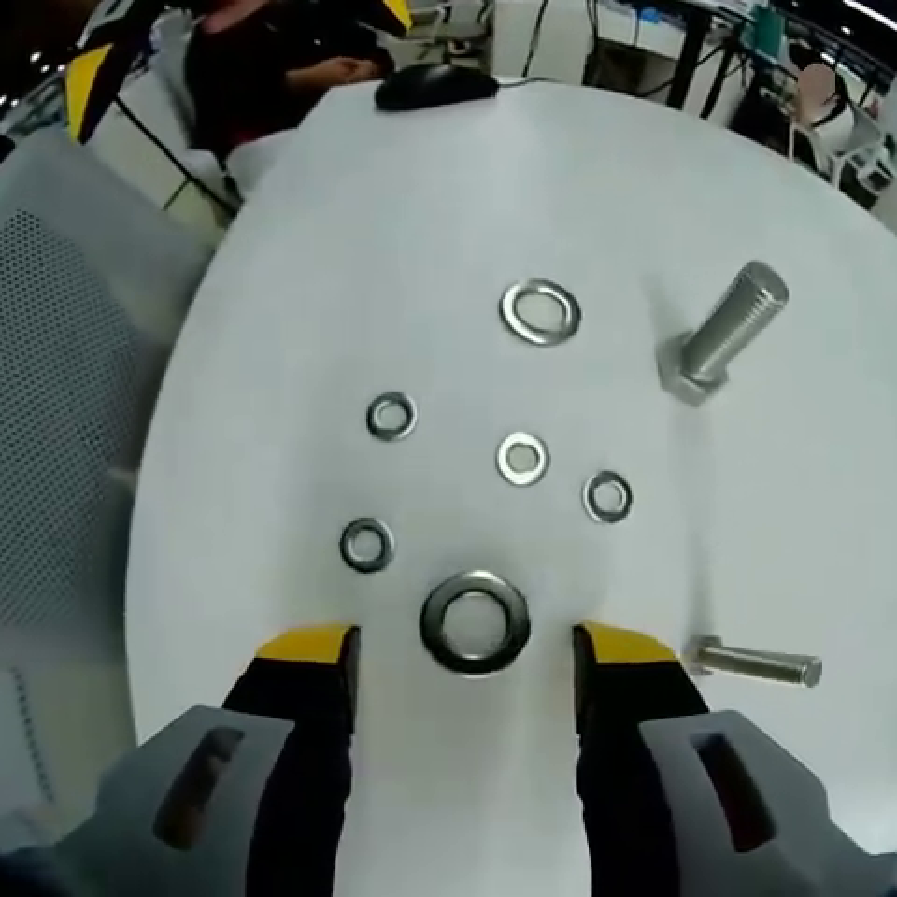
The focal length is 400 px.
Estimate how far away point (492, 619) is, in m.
0.122
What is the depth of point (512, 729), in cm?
10.9
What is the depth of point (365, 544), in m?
0.131
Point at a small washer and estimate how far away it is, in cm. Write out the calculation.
Pixel: (369, 565)
Edge pixels: (367, 518), (367, 572)
Span in pixels = 572 - 518 = 54 px
True span ~ 1.9 cm
Depth = focal length * true span / span in pixels = 400 * 1.9 / 54 = 14.1 cm
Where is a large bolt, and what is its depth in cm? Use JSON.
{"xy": [692, 359], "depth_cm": 13.0}
